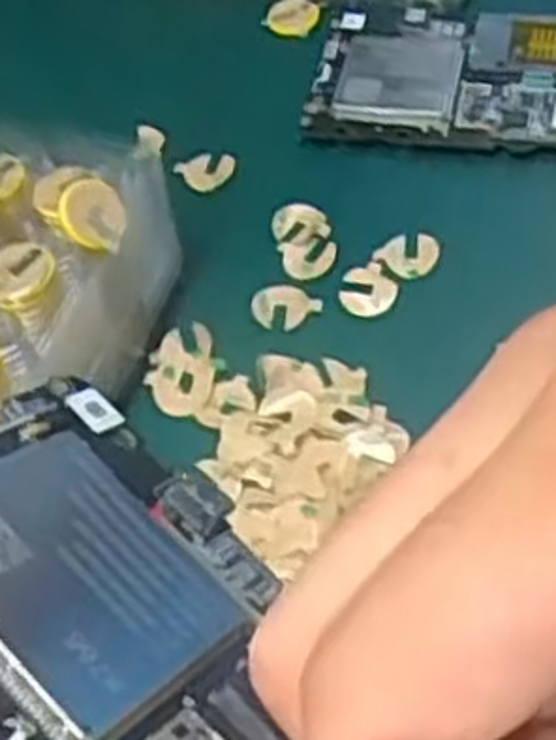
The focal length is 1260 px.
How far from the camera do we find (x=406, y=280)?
0.39m

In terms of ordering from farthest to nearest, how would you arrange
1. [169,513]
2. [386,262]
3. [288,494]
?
[386,262] > [288,494] > [169,513]

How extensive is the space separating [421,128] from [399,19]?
57mm

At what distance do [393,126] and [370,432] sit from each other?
0.412 feet

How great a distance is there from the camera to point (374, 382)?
36.9cm

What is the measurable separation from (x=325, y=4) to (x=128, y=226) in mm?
163

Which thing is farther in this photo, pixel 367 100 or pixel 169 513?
pixel 367 100

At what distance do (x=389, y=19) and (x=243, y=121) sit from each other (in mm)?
71

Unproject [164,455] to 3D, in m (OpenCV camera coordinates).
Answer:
(-0.032, 0.024, 0.367)

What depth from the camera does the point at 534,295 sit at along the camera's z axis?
390 mm

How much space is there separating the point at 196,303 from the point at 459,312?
0.08 meters

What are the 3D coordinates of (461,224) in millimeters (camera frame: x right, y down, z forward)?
(59, -47, 405)

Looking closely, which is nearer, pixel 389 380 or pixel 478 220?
pixel 389 380

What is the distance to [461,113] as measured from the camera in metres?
0.43

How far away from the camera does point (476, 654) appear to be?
135 millimetres

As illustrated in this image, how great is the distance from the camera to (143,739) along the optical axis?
0.17 meters

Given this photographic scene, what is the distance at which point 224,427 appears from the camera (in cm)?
36.8

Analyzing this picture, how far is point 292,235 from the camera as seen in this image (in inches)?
16.10

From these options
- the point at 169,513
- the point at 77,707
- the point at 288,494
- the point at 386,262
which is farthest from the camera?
the point at 386,262

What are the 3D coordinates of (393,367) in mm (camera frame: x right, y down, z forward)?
(34, -1, 374)

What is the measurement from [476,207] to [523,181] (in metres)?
0.02

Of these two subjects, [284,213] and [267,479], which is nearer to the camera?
[267,479]

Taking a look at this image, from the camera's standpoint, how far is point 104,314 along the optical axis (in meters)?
0.37
